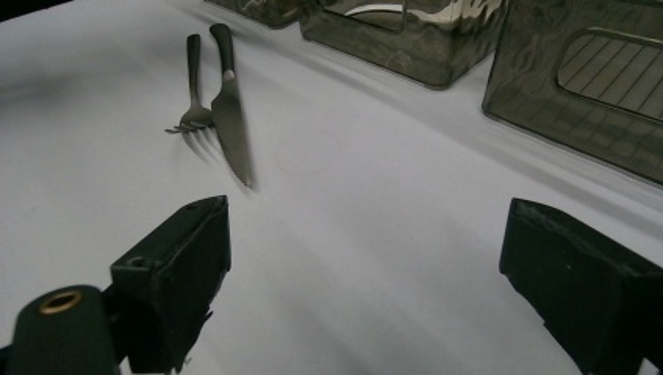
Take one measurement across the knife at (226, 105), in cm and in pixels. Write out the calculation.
Real span: about 2.1 cm
Endpoints: (211, 108), (240, 104)
Span in the image = sqrt((240 - 211)^2 + (108 - 104)^2) = 29 px
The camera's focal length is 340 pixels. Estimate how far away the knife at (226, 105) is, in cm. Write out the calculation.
Depth = focal length * real span / span in the image = 340 * 2.1 / 29 = 24.6 cm
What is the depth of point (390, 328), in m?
0.131
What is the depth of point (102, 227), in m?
0.182
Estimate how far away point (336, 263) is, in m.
0.152
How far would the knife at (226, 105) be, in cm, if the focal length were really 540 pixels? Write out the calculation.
Depth = focal length * real span / span in the image = 540 * 2.1 / 29 = 39.1 cm
